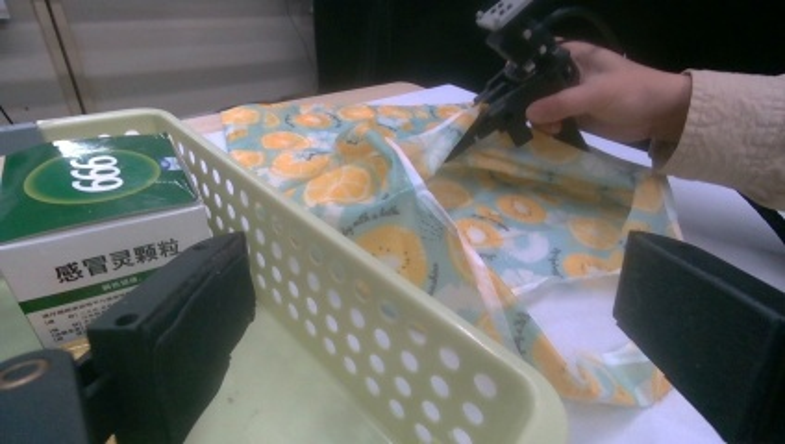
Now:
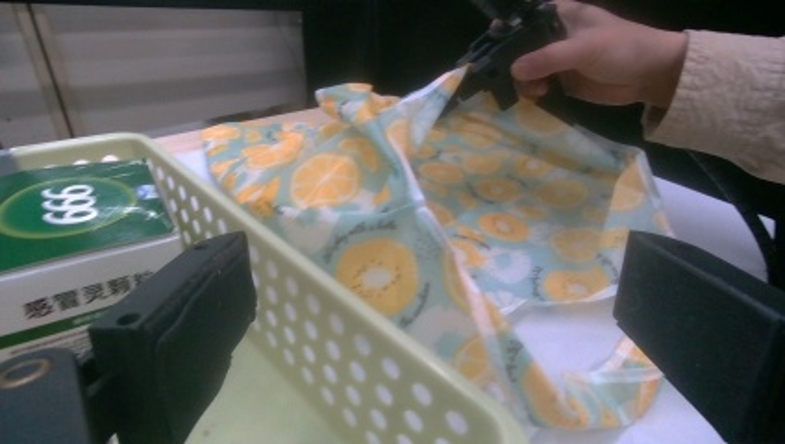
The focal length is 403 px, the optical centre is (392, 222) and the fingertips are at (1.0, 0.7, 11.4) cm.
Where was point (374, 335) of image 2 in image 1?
[402, 302]
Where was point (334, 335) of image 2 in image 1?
[358, 303]
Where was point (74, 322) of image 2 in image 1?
[103, 288]
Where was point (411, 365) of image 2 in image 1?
[440, 330]
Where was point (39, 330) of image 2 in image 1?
[69, 294]
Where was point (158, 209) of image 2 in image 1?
[181, 180]
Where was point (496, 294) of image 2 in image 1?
[516, 272]
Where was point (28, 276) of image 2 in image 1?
[58, 240]
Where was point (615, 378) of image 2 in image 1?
[629, 358]
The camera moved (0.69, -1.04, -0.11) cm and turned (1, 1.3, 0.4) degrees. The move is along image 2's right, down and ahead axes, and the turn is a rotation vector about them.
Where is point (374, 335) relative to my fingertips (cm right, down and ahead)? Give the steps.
Match in image 1: (402, 302)
Lens distortion: small
With the camera's turn undone = (402, 302) rotated by (-1, -1.3, -0.4) degrees = (393, 309)
Parallax in y = 309 − 335 = -26 px
Pixels from centre = 309 − 222 = 87 px
Depth = (focal length × move down − pixels from centre × move ahead) / parallax = (403 × (-1.04) − 87 × (-0.11)) / (-26) = (-419.12 − (-9.57)) / (-26) = -409.55 / (-26) = 15.8 cm
Right of the camera = (x − centre x) × depth / focal length = (374 − 392) × 15.8 / 403 = -0.7 cm
Down from the camera = (y − centre y) × depth / focal length = (335 − 222) × 15.8 / 403 = 4.4 cm
From the fingertips = (right, down, depth) − fingertips = (-0.7, 4.4, 15.8) − (1.0, 0.7, 11.4) = (-1.7, 3.7, 4.4) cm
If I closed now, would that point be between the fingertips? no
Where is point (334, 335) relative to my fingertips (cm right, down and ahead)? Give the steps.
Match in image 1: (358, 303)
Lens distortion: small
With the camera's turn undone = (358, 303) rotated by (-1, -1.3, -0.4) degrees = (349, 311)
Parallax in y = 311 − 335 = -24 px
Pixels from centre = 311 − 222 = 89 px
Depth = (focal length × move down − pixels from centre × move ahead) / parallax = (403 × (-1.04) − 89 × (-0.11)) / (-24) = (-419.12 − (-9.79)) / (-24) = -409.33 / (-24) = 17.1 cm
Right of the camera = (x − centre x) × depth / focal length = (334 − 392) × 17.1 / 403 = -2.5 cm
Down from the camera = (y − centre y) × depth / focal length = (335 − 222) × 17.1 / 403 = 4.8 cm
From the fingertips = (right, down, depth) − fingertips = (-2.5, 4.8, 17.1) − (1.0, 0.7, 11.4) = (-3.5, 4.1, 5.7) cm
If I closed now, would that point be between the fingertips? no
